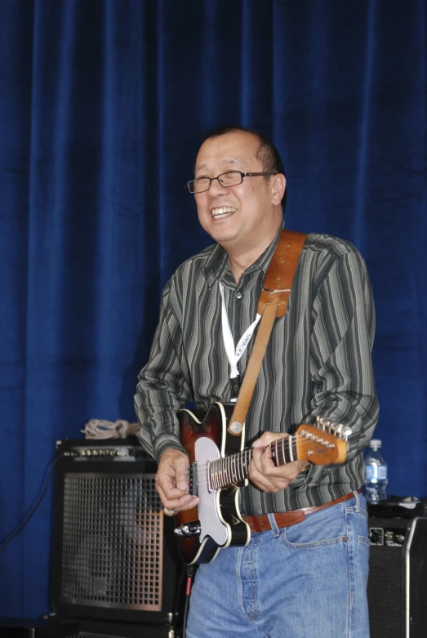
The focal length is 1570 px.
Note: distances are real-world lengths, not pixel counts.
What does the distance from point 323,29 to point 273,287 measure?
3.27 metres

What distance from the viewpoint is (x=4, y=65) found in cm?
830

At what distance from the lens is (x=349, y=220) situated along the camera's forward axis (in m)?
6.86

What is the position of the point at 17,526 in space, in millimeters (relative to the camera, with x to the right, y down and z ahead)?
(-963, 1020, 7707)

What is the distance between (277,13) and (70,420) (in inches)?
86.4

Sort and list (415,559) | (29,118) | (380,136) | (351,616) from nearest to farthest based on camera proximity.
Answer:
(351,616) → (415,559) → (380,136) → (29,118)

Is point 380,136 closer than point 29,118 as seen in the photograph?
Yes

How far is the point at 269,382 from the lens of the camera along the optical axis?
3.96 meters

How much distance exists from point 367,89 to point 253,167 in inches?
99.4

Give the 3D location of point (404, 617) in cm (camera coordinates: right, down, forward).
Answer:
(60, 94, 492)

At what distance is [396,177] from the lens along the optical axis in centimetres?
676

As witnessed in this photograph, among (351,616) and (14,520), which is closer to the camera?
(351,616)

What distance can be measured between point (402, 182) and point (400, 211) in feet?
0.42

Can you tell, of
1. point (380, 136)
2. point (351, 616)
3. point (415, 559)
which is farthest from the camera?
point (380, 136)

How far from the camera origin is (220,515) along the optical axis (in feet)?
12.7

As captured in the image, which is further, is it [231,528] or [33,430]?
[33,430]

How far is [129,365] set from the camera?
7.56 metres

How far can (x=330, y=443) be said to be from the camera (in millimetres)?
3078

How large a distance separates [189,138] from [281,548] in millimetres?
4118

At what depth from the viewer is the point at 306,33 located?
7121 millimetres

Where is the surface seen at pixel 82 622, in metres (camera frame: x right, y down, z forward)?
(-0.48, 1.10, 5.68)

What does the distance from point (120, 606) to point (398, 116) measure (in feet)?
8.29

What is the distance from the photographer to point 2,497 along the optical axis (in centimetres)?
780
